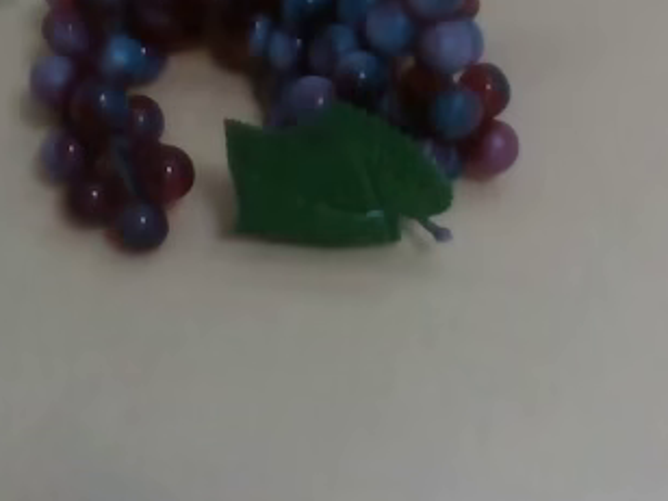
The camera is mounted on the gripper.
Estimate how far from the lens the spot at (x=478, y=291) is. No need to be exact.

17 inches

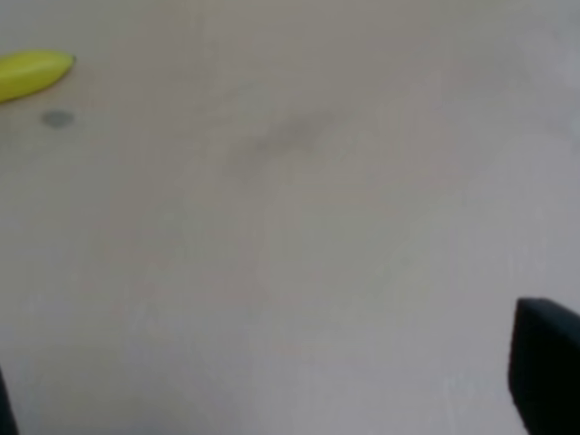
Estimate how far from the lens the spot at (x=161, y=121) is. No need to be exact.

16 inches

